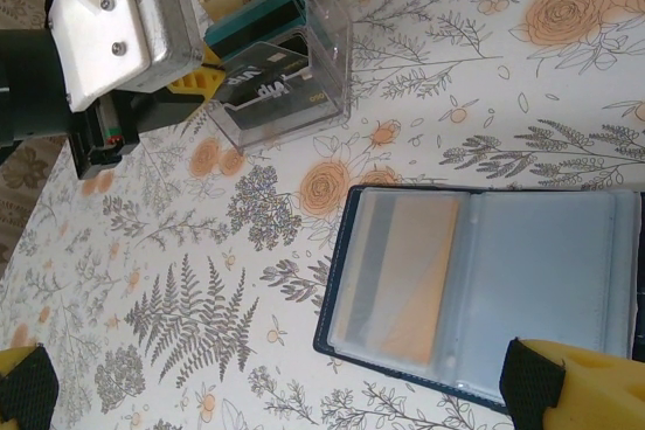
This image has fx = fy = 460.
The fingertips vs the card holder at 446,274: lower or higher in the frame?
Lower.
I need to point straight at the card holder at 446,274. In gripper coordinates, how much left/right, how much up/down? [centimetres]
8.6 centimetres right; 6.2 centimetres down.
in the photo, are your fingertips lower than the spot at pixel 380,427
No.
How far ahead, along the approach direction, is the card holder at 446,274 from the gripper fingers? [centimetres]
11.8 centimetres.
